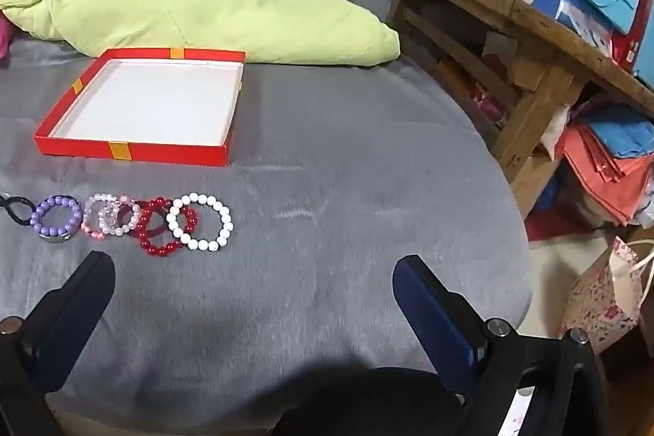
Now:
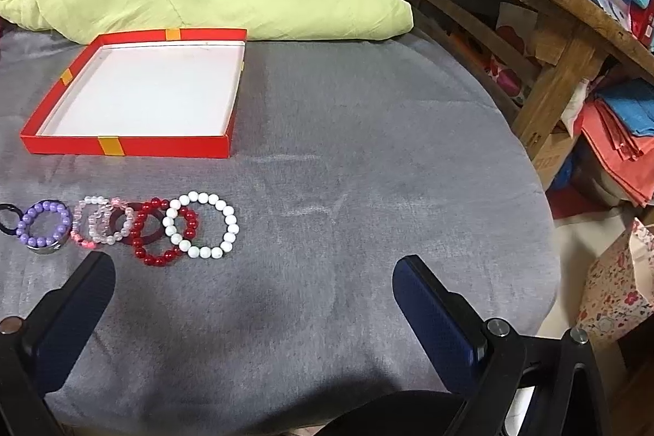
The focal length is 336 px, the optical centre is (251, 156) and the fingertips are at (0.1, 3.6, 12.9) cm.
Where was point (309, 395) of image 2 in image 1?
[291, 376]
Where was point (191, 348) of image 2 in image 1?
[186, 329]
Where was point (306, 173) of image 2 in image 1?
[294, 182]
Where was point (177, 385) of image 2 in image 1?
[171, 364]
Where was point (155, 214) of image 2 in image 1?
[159, 211]
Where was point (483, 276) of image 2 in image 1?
[453, 278]
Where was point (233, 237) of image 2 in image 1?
[228, 233]
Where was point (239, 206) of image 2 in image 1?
[234, 207]
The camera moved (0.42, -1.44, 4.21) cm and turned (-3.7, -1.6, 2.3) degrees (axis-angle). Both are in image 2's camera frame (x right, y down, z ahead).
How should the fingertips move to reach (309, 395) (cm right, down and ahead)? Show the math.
In image 1: (291, 376)
Lens distortion: too large to triangulate
Depth by eye ≈ 20.5 cm
Right of the camera ≈ 4.4 cm
Down from the camera ≈ 18.1 cm
Offset = (right, down, depth) - fingertips = (4.4, 18.1, 20.5) - (0.1, 3.6, 12.9) = (4.3, 14.5, 7.6) cm
Would the fingertips close on that exact spot? no
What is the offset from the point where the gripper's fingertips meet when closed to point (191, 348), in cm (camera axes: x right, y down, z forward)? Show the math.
In image 1: (186, 329)
Lens distortion: too large to triangulate
Depth by eye ≈ 22.3 cm
Right of the camera ≈ -4.6 cm
Down from the camera ≈ 14.6 cm
Offset = (right, down, depth) - fingertips = (-4.6, 14.6, 22.3) - (0.1, 3.6, 12.9) = (-4.7, 11.0, 9.4) cm
Would the fingertips close on that exact spot? no
